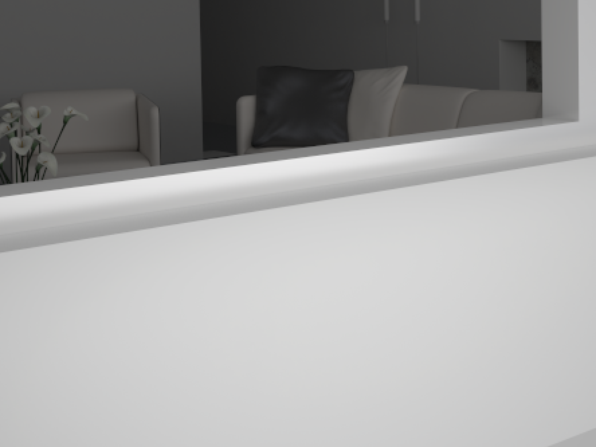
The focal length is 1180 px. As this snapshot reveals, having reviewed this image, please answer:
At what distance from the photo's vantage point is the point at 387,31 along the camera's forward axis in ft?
29.1

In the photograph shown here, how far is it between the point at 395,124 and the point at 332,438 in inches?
151

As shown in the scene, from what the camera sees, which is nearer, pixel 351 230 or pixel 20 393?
pixel 20 393

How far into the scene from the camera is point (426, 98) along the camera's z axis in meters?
6.36

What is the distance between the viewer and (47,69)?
8.03 meters

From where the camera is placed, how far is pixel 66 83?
814cm

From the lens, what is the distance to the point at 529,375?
10.6 ft

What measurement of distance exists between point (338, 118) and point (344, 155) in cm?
425

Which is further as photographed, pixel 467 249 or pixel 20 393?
pixel 467 249

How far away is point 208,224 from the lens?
99.4 inches

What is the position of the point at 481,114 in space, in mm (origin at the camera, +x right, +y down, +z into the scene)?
(940, -555, 6039)

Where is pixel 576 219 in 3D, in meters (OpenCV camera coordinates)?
(0.77, -0.01, 3.27)

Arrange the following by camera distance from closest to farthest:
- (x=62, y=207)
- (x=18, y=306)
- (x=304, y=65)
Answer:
1. (x=62, y=207)
2. (x=18, y=306)
3. (x=304, y=65)

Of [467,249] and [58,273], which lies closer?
[58,273]

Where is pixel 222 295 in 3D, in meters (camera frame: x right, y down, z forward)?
(-0.16, 0.15, 2.57)

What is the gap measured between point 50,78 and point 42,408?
5.98 metres

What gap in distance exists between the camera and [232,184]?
7.09 ft

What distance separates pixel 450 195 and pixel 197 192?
1.01m

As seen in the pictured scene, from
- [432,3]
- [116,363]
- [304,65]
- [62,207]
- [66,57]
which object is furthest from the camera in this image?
[304,65]

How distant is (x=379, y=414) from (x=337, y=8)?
7.06 m

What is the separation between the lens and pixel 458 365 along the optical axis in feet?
10.0

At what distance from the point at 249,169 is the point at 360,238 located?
0.67 m

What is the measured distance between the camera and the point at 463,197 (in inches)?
118
